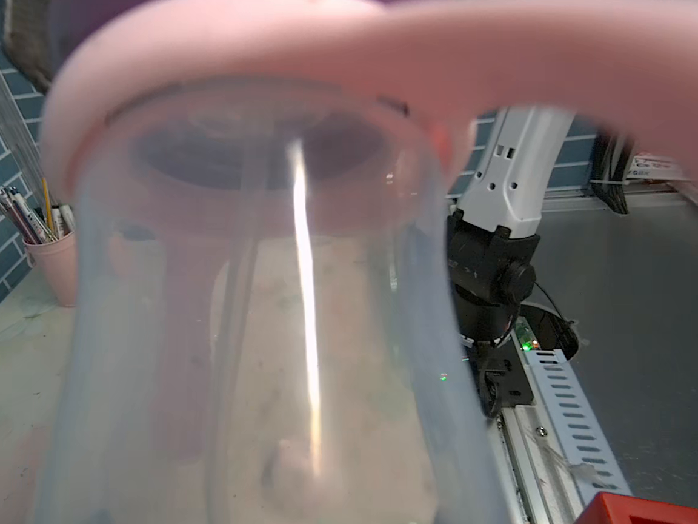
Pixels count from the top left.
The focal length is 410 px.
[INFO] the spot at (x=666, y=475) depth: 0.413 m
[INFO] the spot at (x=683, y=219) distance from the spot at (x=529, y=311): 0.322 m
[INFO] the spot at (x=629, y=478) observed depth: 0.409 m
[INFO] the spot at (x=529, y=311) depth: 0.563 m
